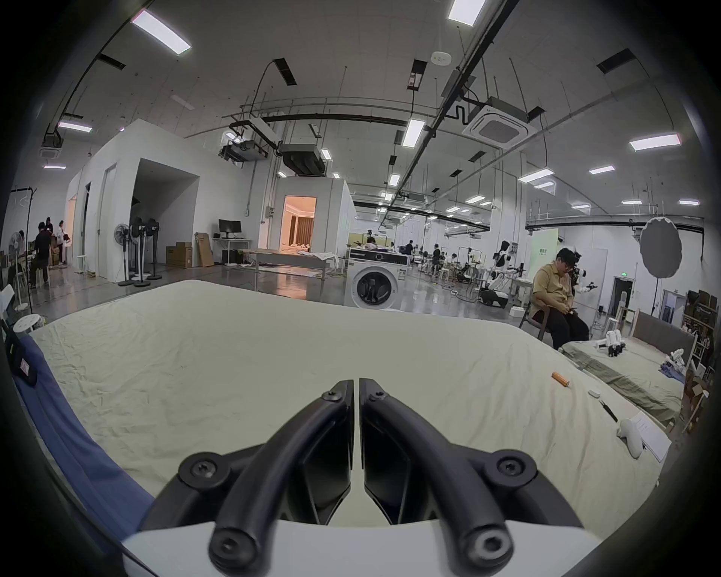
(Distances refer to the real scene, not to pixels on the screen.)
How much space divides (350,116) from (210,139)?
6139 millimetres

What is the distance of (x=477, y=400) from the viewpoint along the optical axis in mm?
401

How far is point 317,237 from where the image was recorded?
672.7 cm

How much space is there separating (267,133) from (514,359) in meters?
5.638

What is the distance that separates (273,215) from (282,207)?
0.400m

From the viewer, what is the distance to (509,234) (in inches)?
225.46

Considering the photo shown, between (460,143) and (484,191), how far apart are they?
2345 mm

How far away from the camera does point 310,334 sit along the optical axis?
2.189ft

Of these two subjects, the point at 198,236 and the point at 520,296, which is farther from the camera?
the point at 520,296

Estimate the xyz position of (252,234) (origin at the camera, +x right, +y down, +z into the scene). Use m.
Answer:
(-3.353, -1.706, 5.936)

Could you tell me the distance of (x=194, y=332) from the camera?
0.509m

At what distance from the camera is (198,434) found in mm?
217

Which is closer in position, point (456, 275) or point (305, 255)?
point (305, 255)

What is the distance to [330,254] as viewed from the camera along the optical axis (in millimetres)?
1992

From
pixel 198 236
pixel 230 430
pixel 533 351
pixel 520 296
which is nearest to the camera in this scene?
pixel 230 430

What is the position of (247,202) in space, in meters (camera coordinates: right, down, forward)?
(-3.550, -2.720, 5.721)

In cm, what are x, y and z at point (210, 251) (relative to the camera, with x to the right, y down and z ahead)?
(-392.1, -99.4, 461.1)

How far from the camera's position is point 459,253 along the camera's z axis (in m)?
7.630

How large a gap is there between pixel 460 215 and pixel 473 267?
2429mm

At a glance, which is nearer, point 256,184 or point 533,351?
point 533,351

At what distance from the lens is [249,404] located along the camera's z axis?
0.321 metres

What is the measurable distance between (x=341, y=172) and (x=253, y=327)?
926.9 cm

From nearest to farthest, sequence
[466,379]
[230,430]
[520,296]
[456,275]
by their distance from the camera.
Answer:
[230,430] < [466,379] < [520,296] < [456,275]
